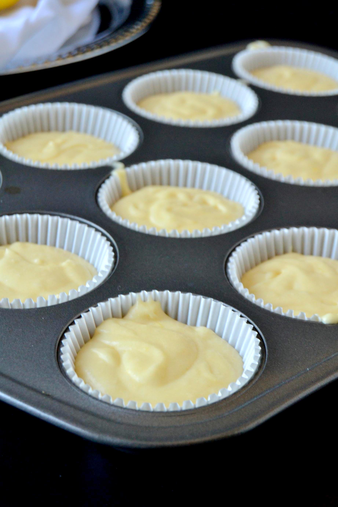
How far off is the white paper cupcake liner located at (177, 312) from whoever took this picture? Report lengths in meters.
0.348 m
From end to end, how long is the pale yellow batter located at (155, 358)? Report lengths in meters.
0.057 m
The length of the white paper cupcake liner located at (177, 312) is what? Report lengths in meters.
0.069 m
